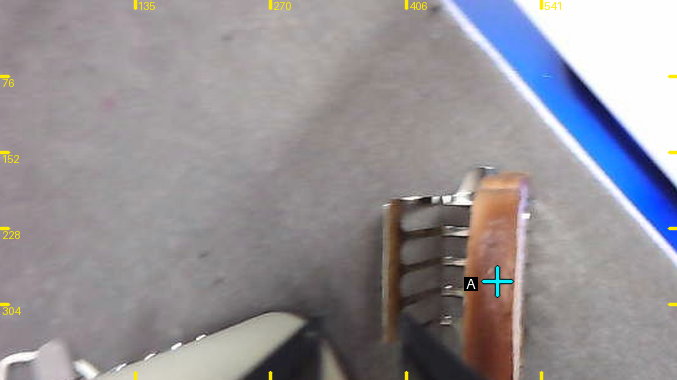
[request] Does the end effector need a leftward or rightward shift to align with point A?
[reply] Right
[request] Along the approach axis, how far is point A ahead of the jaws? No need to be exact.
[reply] 0.07 m
